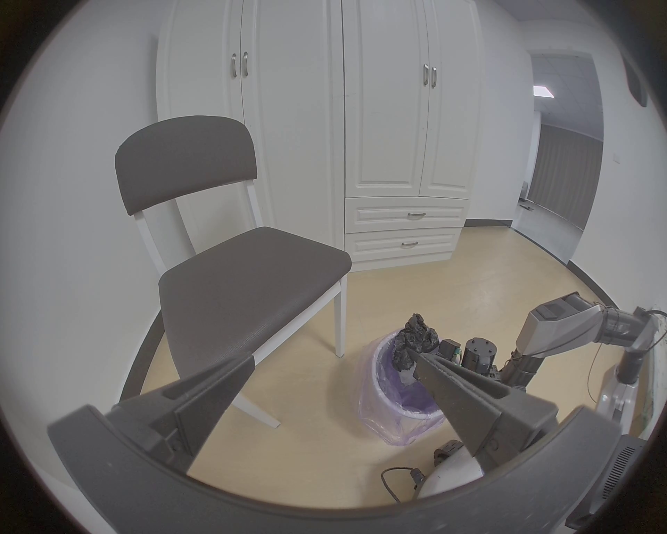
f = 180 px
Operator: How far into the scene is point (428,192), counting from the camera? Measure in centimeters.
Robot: 84.4 cm.
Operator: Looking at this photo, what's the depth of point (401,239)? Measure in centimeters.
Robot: 98.8 cm.
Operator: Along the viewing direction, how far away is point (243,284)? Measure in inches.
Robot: 12.6 in.
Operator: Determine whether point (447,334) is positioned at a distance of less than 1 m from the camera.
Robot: Yes.
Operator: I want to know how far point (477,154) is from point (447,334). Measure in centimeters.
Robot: 98.6 cm.
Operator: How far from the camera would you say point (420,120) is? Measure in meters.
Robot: 0.627 m.
